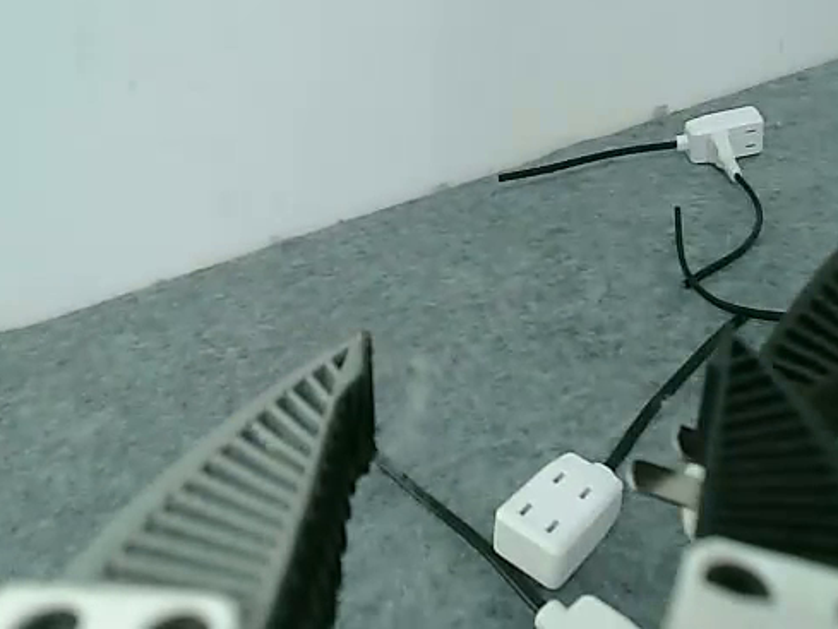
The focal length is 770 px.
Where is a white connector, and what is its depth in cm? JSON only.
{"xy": [715, 139], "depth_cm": 52.0}
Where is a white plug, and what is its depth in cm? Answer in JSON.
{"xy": [554, 521], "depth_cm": 28.1}
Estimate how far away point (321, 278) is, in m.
0.477
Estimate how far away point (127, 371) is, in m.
0.424
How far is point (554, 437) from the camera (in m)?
0.342
